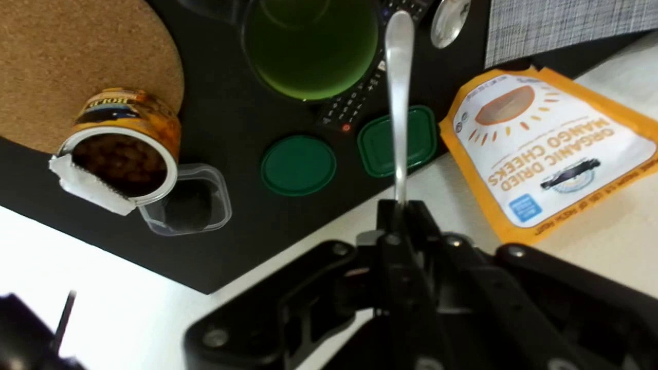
Does the spot at pixel (227, 261) or the spot at pixel (352, 306) sit farther from the camera? Answer in a sentence. -> Of the two, the spot at pixel (227, 261) and the spot at pixel (352, 306), the farther is the spot at pixel (227, 261).
Does the spot at pixel (444, 269) or the spot at pixel (637, 42) sit farther from the camera? Answer in a sentence. -> Of the two, the spot at pixel (444, 269) and the spot at pixel (637, 42), the farther is the spot at pixel (637, 42).
Does the spot at pixel (127, 251) or the spot at pixel (574, 186) sit farther from the camera? Answer in a sentence. -> Of the two, the spot at pixel (127, 251) and the spot at pixel (574, 186), the farther is the spot at pixel (127, 251).
